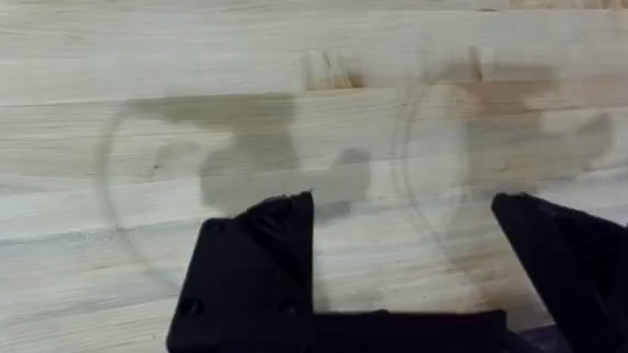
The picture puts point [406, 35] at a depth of 493 millimetres.
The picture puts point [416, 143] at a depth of 511 millimetres.
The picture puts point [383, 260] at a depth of 519 millimetres.
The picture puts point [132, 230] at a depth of 446 millimetres.
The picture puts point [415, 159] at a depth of 514 millimetres.
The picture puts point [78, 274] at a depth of 439 millimetres.
